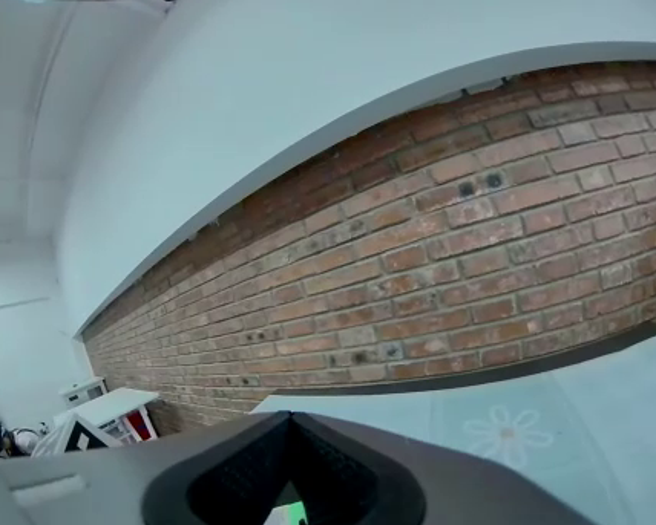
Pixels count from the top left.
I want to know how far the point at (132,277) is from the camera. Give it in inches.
It's about 37.8 inches away.
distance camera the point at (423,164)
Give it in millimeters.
Roughly 553 millimeters.
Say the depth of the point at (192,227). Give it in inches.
Close to 29.5 inches.
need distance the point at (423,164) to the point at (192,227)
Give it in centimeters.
Around 75.0 centimeters.
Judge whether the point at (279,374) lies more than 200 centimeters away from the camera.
Nope
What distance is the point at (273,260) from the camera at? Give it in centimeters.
Roughly 72.5 centimeters.
